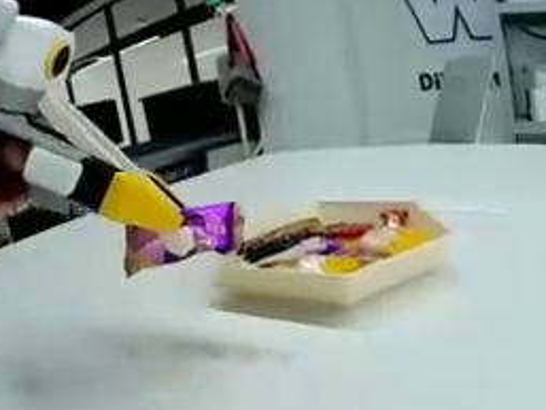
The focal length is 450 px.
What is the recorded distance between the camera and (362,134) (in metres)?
2.81

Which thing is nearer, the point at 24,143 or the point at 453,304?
the point at 24,143

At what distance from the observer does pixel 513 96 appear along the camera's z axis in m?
1.91

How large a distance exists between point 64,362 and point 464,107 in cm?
157.3

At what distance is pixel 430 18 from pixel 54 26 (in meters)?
2.67

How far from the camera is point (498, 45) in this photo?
1791 millimetres

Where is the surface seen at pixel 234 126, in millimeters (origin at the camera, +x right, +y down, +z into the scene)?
(-262, -564, 3161)

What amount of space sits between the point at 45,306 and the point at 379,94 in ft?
8.54

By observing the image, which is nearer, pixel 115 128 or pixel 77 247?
pixel 77 247

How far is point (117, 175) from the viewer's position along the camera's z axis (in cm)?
24.3

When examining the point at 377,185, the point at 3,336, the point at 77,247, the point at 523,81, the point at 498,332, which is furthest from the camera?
the point at 523,81

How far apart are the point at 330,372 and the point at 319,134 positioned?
2741 millimetres

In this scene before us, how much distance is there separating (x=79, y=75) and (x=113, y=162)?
4800mm

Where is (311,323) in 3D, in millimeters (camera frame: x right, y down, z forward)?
(28, 82, 304)

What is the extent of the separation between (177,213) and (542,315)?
250 millimetres

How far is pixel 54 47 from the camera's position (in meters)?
0.25

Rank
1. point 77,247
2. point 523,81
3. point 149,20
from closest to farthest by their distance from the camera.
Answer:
point 77,247
point 523,81
point 149,20

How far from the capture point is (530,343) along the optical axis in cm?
23.2

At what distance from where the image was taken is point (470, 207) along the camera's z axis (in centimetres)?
52.3

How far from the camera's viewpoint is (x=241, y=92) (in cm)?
278.8

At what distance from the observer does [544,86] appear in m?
1.91

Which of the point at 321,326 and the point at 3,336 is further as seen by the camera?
the point at 3,336

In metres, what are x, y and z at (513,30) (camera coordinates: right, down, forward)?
(1.406, -1.019, 2.172)
